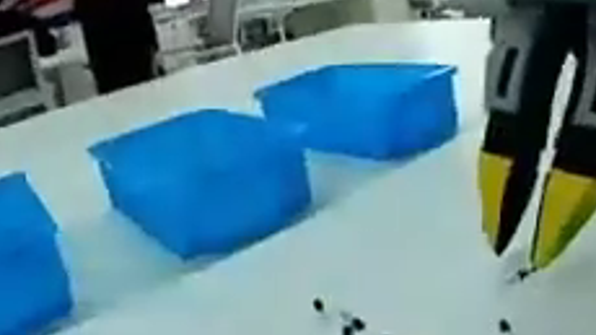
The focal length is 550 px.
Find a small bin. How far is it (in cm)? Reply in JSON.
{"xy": [353, 110], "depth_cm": 44.1}
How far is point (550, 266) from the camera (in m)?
0.247
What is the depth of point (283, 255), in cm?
31.6
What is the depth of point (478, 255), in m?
0.274
